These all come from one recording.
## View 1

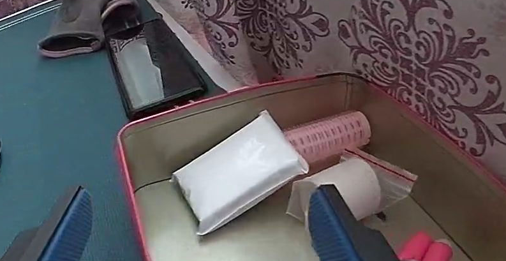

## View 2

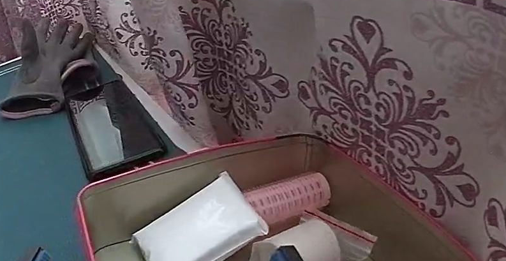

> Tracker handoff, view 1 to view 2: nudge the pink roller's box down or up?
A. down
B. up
A
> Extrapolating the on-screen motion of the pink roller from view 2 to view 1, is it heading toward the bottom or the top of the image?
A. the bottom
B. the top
B
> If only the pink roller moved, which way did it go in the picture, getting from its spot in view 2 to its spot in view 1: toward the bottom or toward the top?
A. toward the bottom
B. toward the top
B
